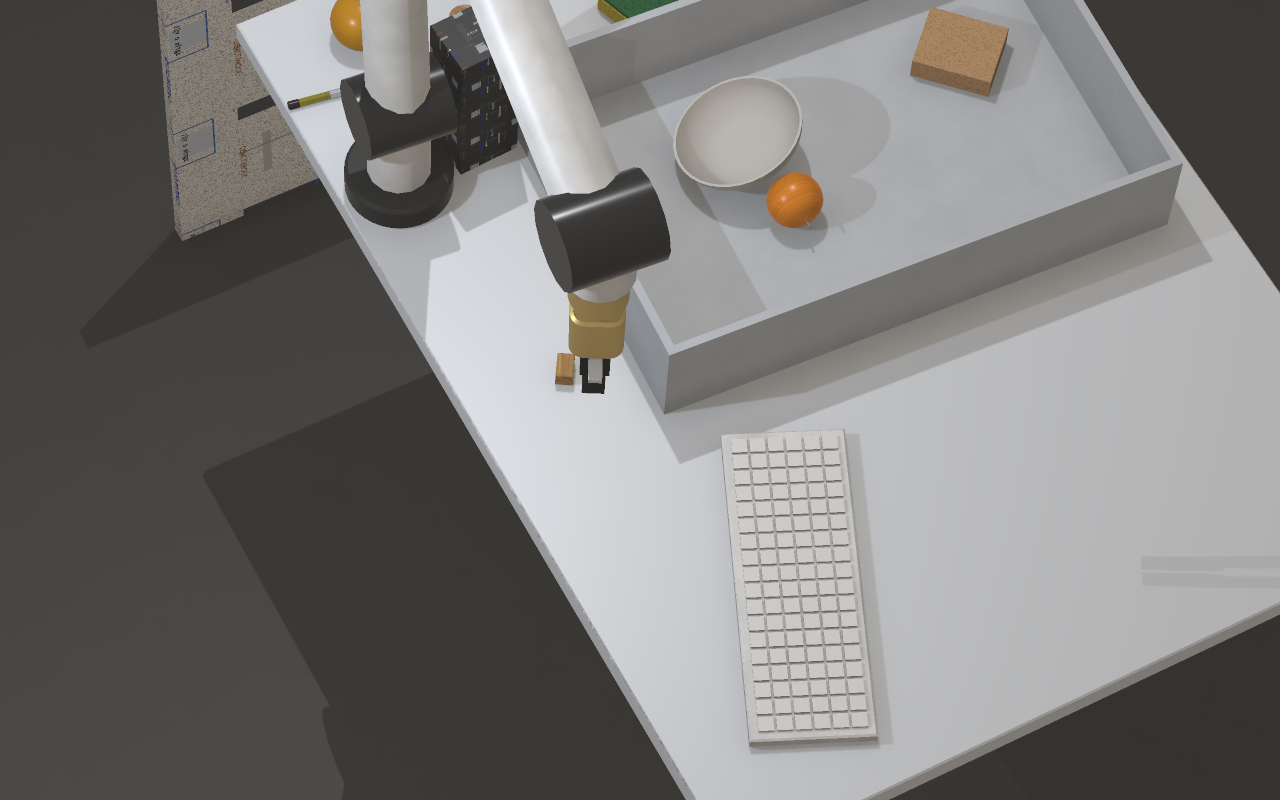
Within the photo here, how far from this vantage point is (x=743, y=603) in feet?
15.587

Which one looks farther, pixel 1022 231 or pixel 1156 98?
pixel 1156 98

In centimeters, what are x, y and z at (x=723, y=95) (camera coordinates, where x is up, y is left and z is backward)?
(33.0, -9.1, -504.8)

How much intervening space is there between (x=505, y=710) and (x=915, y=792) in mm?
491

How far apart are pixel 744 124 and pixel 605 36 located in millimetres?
189

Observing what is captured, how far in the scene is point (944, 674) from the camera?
15.535 ft

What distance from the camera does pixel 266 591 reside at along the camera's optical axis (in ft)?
18.180

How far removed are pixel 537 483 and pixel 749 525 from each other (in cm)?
22.6

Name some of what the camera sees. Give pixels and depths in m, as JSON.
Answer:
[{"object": "box", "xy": [959, 51], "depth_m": 5.089}]

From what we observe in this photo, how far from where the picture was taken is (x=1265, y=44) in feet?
19.710

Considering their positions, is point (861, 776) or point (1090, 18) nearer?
point (861, 776)

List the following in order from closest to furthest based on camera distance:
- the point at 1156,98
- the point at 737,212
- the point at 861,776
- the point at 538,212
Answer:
the point at 538,212 < the point at 861,776 < the point at 737,212 < the point at 1156,98

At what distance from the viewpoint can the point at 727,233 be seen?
4.991 m

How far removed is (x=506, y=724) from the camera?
17.930ft

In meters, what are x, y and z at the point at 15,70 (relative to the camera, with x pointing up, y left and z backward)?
(0.418, 0.793, -5.905)

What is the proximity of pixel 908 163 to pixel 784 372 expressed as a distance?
0.300 meters

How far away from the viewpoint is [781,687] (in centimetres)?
470.1

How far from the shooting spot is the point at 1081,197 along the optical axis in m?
4.893
